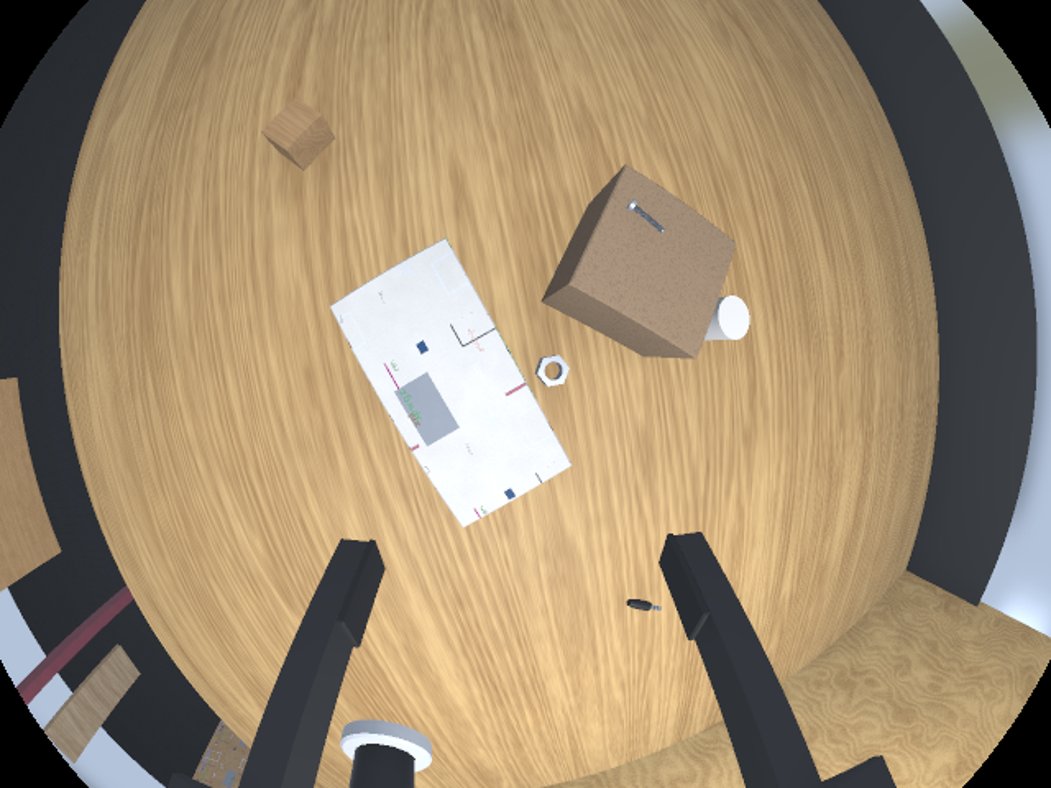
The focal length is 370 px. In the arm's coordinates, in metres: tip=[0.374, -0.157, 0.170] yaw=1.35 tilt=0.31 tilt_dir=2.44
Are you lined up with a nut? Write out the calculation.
Nut: at (560, 370)
Spot straight below the gripper: (492, 458)
Gap right in the picture: about 0.041 m
Gap up in the picture: about 0.044 m
Picture right, in the arm's axes = (cos(yaw), sin(yaw)) = (cos(1.35), sin(1.35)) = (0.219, 0.976)
Picture up, in the arm's axes = (-sin(yaw), cos(yaw)) = (-0.976, 0.219)
Move = gap right * picture right + gap up * picture up = 0.041 * (0.219, 0.976) + 0.044 * (-0.976, 0.219) = (-0.034, 0.050) m
Goal = tip + move = (0.374, -0.157) + (-0.034, 0.050) = (0.340, -0.107) m
Length of the move = sqrt((-0.034)^2 + 0.050^2) = 0.060 m
Lined up (within 0.02 m)? 0.060 >= 0.02, so no
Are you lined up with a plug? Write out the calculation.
Plug: at (642, 604)
Spot straight below the gripper: (492, 458)
Gap right in the picture: about 0.108 m
Gap up in the picture: about -0.133 m
Picture right, in the arm's axes = (cos(yaw), sin(yaw)) = (cos(1.35), sin(1.35)) = (0.219, 0.976)
Picture up, in the arm's axes = (-sin(yaw), cos(yaw)) = (-0.976, 0.219)
Move = gap right * picture right + gap up * picture up = 0.108 * (0.219, 0.976) + (-0.133) * (-0.976, 0.219) = (0.153, 0.076) m
Goal = tip + move = (0.374, -0.157) + (0.153, 0.076) = (0.527, -0.081) m
Length of the move = sqrt(0.153^2 + 0.076^2) = 0.171 m
Lined up (within 0.02 m)? 0.171 >= 0.02, so no
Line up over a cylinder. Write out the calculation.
Cylinder: at (728, 319)
Spot straight below the gripper: (492, 458)
Gap right in the picture: about 0.138 m
Gap up in the picture: about 0.074 m
Picture right, in the arm's axes = (cos(yaw), sin(yaw)) = (cos(1.35), sin(1.35)) = (0.219, 0.976)
Picture up, in the arm's axes = (-sin(yaw), cos(yaw)) = (-0.976, 0.219)
Move = gap right * picture right + gap up * picture up = 0.138 * (0.219, 0.976) + 0.074 * (-0.976, 0.219) = (-0.042, 0.151) m
Goal = tip + move = (0.374, -0.157) + (-0.042, 0.151) = (0.332, -0.006) m
Length of the move = sqrt((-0.042)^2 + 0.151^2) = 0.157 m
Lined up before moving (within 0.02 m)? 0.157 >= 0.02, so no
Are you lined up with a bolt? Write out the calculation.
Bolt: at (644, 215)
Spot straight below the gripper: (492, 458)
Gap right in the picture: about 0.068 m
Gap up in the picture: about 0.117 m
Picture right, in the arm's axes = (cos(yaw), sin(yaw)) = (cos(1.35), sin(1.35)) = (0.219, 0.976)
Picture up, in the arm's axes = (-sin(yaw), cos(yaw)) = (-0.976, 0.219)
Move = gap right * picture right + gap up * picture up = 0.068 * (0.219, 0.976) + 0.117 * (-0.976, 0.219) = (-0.099, 0.092) m
Goal = tip + move = (0.374, -0.157) + (-0.099, 0.092) = (0.275, -0.065) m
Length of the move = sqrt((-0.099)^2 + 0.092^2) = 0.135 m
Lined up (within 0.02 m)? 0.135 >= 0.02, so no
